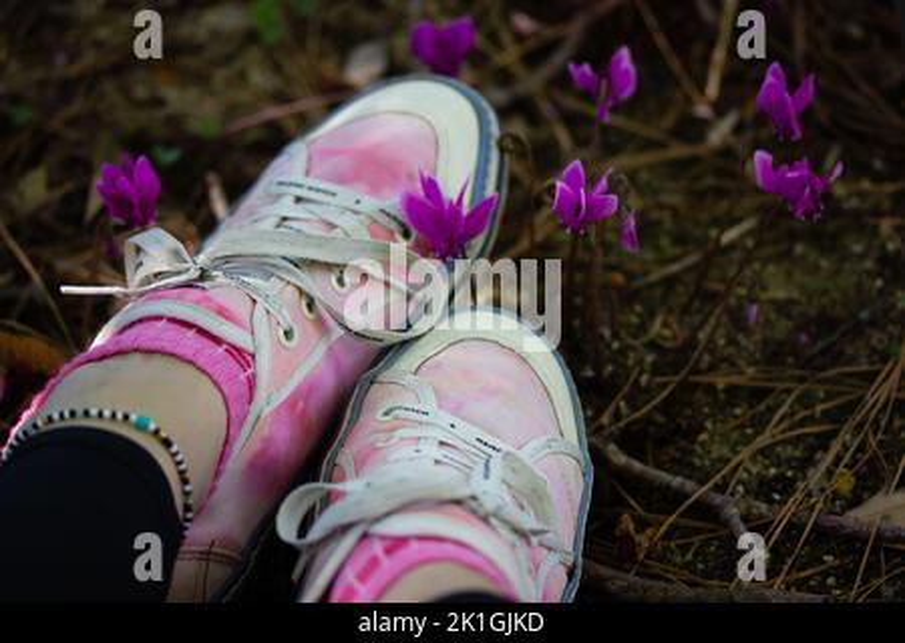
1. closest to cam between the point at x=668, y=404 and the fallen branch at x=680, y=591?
The fallen branch at x=680, y=591
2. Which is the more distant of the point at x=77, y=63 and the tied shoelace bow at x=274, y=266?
The point at x=77, y=63
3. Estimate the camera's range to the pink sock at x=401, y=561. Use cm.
Approx. 53.0 cm
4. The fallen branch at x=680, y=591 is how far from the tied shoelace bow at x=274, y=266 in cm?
Approx. 20.6 cm
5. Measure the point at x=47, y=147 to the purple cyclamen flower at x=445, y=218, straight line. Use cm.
Approx. 28.8 cm
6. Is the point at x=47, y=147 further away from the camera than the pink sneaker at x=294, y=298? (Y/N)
Y
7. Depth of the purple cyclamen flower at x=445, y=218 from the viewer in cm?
Approx. 65.6 cm
